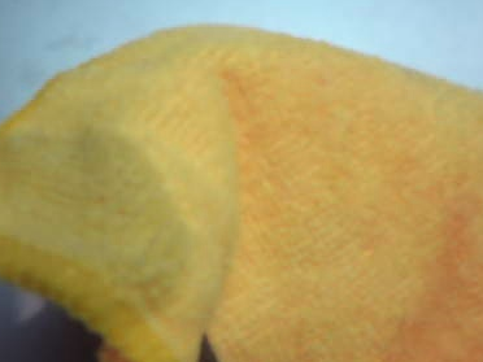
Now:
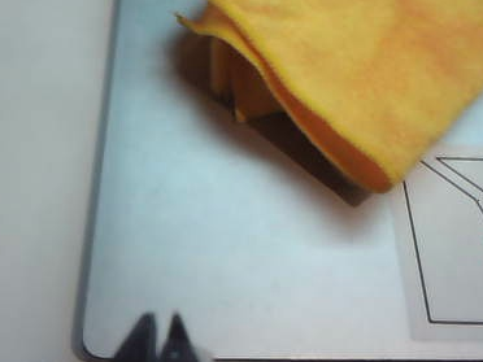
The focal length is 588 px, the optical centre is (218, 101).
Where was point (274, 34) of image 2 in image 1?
out of view
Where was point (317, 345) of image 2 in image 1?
out of view
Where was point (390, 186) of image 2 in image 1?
out of view
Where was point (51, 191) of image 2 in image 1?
out of view
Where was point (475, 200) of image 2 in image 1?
out of view
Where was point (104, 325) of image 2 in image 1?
out of view
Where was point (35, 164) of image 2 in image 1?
out of view
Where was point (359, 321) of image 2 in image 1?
out of view
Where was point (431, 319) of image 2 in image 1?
out of view
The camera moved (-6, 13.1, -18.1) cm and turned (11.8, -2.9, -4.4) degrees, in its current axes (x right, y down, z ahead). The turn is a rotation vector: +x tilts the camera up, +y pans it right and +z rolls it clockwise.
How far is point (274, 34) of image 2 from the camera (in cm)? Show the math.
In image 1: out of view, so can't triangulate
Depth: about 26.1 cm
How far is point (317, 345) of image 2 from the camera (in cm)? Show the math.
In image 1: out of view, so can't triangulate
Depth: about 23.6 cm
